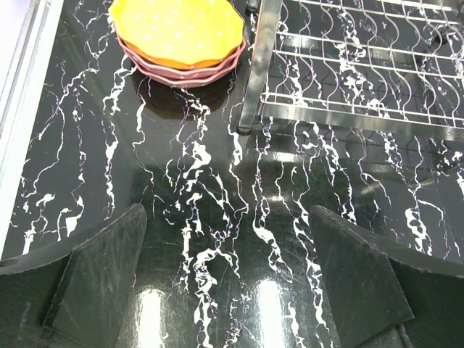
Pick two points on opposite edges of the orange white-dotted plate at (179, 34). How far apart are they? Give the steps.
Physical span ≈ 17.9 cm
Edge pixels: (119, 34), (242, 34)
Apparent span = 242 − 119 = 123 px
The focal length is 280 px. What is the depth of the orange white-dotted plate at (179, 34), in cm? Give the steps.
Depth = focal length × physical span / apparent span = 280 × 17.9 / 123 = 40.7 cm
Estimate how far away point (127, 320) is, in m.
0.32
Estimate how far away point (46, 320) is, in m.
0.07
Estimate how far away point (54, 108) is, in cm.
41.2
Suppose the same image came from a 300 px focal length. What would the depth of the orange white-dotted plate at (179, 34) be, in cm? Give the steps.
Depth = focal length × physical span / apparent span = 300 × 17.9 / 123 = 43.7 cm
